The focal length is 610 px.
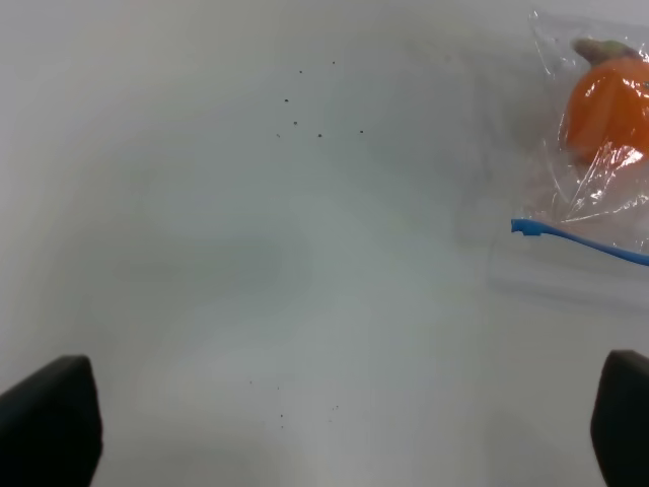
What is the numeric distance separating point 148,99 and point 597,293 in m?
0.365

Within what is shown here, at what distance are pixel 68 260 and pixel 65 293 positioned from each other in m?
0.026

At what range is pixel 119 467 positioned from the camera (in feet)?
1.143

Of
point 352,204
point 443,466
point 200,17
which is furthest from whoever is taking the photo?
point 200,17

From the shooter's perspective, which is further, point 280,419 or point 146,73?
point 146,73

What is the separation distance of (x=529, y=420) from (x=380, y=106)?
0.261m

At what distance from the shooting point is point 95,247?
1.402 feet

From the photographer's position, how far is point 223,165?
46.4 cm

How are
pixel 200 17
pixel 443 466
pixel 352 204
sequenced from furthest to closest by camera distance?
pixel 200 17 → pixel 352 204 → pixel 443 466

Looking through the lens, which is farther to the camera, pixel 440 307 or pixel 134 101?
pixel 134 101

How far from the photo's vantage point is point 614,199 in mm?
440

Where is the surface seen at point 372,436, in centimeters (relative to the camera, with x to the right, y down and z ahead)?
(2.8, 11.3, 35.4)

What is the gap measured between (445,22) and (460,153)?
14.7 centimetres

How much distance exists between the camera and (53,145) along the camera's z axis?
478mm

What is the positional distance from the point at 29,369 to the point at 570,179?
1.265 ft

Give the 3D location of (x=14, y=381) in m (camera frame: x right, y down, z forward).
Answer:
(-0.187, 0.086, 0.377)

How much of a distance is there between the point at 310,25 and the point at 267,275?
0.827 ft

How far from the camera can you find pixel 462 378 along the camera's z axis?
37.2cm

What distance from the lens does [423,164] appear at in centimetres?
46.1

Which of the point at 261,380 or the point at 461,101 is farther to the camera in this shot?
the point at 461,101

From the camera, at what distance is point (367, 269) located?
0.414 metres

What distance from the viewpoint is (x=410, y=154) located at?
46.7 cm

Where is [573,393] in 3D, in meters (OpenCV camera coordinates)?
(0.147, 0.090, 0.366)
